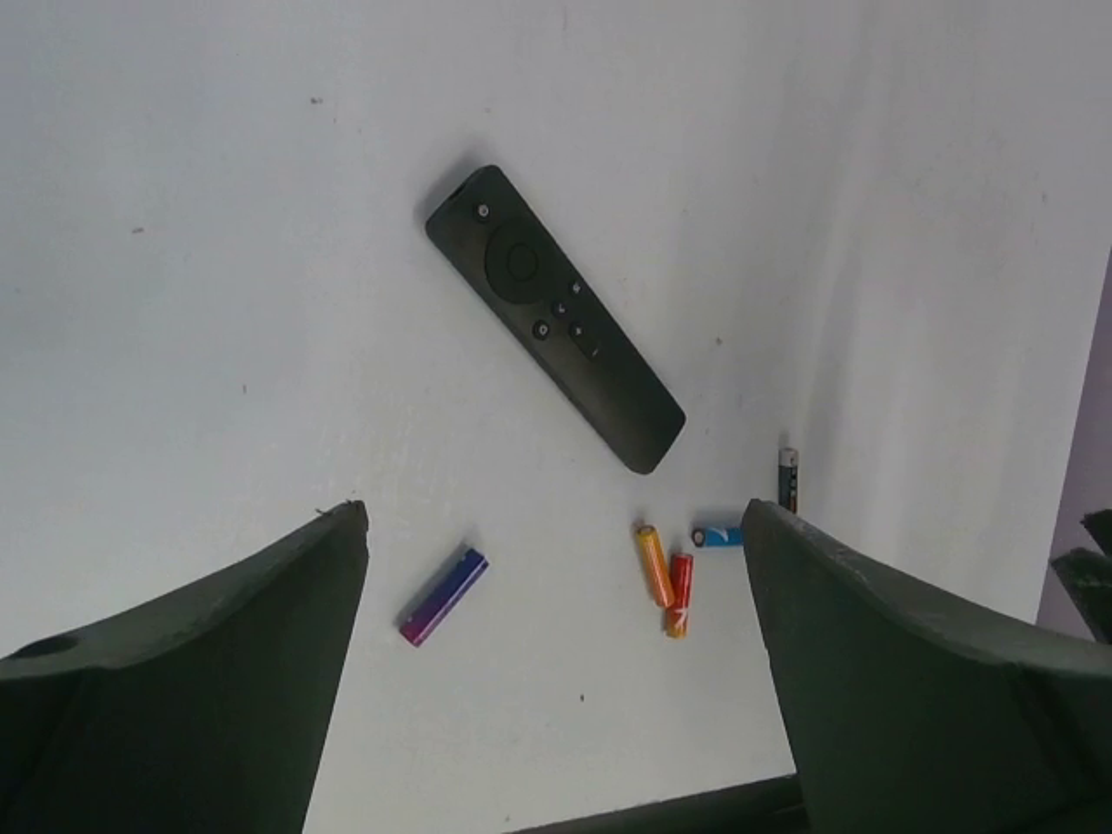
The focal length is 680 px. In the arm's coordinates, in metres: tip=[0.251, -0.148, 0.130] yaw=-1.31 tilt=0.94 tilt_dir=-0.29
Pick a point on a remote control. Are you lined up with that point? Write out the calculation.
Remote control: at (483, 226)
Where the gripper would land, going straight down: (360, 437)
Gap right in the image ~ 0.048 m
Gap up in the image ~ 0.078 m
Image right, in the arm's axes = (cos(yaw), sin(yaw)) = (cos(-1.31), sin(-1.31)) = (0.258, -0.966)
Image up, in the arm's axes = (-sin(yaw), cos(yaw)) = (0.966, 0.258)
Move = gap right * image right + gap up * image up = 0.048 * (0.258, -0.966) + 0.078 * (0.966, 0.258) = (0.088, -0.026) m
New position = tip + move = (0.251, -0.148) + (0.088, -0.026) = (0.339, -0.174) m
Length of the move = sqrt(0.088**2 + (-0.026)**2) = 0.092 m
Lined up (within 0.02 m)? 0.092 >= 0.02, so no
